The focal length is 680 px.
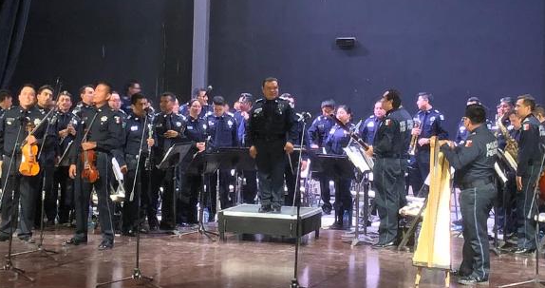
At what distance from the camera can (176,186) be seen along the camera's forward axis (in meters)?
9.47

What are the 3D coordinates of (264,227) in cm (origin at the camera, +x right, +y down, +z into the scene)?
(-10, 98, 800)

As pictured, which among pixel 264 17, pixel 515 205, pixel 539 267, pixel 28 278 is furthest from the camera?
pixel 264 17

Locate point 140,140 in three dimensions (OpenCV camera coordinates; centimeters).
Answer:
(-169, -5, 869)

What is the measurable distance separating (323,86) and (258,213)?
567 centimetres

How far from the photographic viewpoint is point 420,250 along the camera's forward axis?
5994mm

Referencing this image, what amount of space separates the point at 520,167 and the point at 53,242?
18.5ft

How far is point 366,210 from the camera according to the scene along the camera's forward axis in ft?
29.5

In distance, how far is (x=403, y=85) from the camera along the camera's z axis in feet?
42.6

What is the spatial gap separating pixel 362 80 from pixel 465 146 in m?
6.90

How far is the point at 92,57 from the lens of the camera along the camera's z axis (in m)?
13.7

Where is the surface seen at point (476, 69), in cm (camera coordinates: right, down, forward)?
(376, -137, 1271)

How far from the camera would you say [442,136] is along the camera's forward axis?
11064 mm

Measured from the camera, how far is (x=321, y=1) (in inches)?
525

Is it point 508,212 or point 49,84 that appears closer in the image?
point 508,212

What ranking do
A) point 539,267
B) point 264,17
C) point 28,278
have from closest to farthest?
point 28,278 → point 539,267 → point 264,17

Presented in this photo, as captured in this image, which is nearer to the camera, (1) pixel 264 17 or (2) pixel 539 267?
(2) pixel 539 267

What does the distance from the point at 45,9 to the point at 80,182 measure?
7.05 meters

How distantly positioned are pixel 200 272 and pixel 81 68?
8.33 meters

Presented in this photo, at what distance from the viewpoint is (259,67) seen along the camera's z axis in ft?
44.8

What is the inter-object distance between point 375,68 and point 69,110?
6003 mm

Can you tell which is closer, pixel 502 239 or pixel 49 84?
pixel 502 239

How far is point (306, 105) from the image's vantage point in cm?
1342
